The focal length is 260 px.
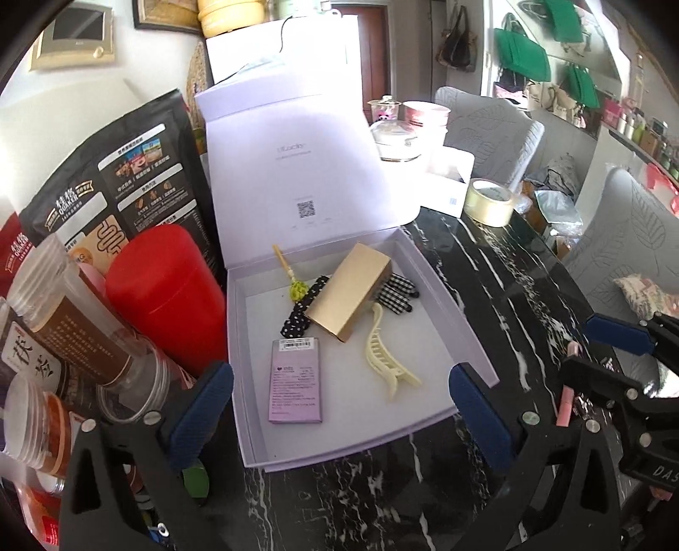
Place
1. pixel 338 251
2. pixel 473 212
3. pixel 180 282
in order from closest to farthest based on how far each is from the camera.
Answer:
pixel 180 282 → pixel 338 251 → pixel 473 212

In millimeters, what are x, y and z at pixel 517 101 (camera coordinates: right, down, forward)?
(1215, -1254, 1103)

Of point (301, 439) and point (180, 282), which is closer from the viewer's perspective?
point (180, 282)

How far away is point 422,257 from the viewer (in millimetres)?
284

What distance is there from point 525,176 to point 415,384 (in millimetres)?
2078

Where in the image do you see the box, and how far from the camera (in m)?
(429,271), 0.275 m

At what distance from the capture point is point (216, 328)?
0.785 feet

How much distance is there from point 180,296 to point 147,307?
3.1cm

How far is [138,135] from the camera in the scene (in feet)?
0.59

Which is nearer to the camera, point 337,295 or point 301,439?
point 301,439

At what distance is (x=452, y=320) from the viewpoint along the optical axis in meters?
0.25

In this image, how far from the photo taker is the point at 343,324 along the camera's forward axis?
0.831ft

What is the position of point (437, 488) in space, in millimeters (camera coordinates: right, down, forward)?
(92, 186, 174)

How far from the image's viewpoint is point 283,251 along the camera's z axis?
0.984 ft

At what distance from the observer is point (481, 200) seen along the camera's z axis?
1.283 ft

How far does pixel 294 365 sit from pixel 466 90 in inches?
89.93

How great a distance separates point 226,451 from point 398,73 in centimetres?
381.5

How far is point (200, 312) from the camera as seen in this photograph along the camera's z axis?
21.4 cm
